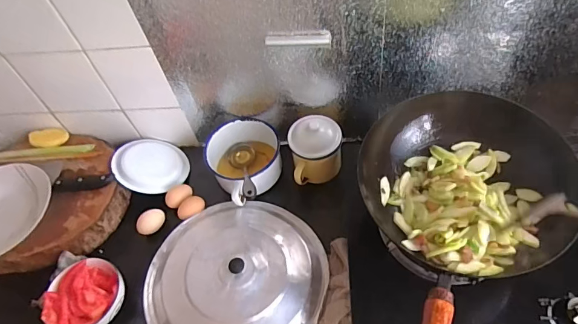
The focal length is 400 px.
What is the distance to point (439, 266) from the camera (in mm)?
509

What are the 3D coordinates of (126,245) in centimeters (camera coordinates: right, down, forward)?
(-32.1, 16.5, 81.9)

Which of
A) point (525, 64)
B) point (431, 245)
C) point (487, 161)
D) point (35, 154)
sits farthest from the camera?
point (35, 154)

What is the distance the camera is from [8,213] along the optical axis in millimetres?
784

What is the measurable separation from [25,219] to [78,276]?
18.0 cm

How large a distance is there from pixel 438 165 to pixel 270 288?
0.34 m

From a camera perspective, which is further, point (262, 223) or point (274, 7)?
point (262, 223)

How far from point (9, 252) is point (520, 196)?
84.5 centimetres

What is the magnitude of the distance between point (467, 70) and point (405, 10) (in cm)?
17.6

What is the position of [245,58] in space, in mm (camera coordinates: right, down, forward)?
(-77, -185, 705)

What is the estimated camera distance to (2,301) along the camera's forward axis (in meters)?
0.82

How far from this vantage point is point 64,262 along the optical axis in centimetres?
74.2

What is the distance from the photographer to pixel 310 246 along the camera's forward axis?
2.414 ft

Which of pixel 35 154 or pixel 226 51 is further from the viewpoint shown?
pixel 35 154

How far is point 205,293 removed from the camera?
66.2 centimetres

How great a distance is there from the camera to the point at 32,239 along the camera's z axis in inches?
29.10

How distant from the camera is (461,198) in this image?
0.55 m

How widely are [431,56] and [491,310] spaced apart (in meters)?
0.46

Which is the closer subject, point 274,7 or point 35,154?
point 274,7

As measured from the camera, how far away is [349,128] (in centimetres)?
84.1

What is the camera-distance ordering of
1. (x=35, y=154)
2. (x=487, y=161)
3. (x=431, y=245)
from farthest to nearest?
(x=35, y=154), (x=487, y=161), (x=431, y=245)

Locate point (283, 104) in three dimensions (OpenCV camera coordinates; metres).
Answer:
(-0.009, -0.116, 0.802)

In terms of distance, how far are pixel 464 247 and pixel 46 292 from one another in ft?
2.14
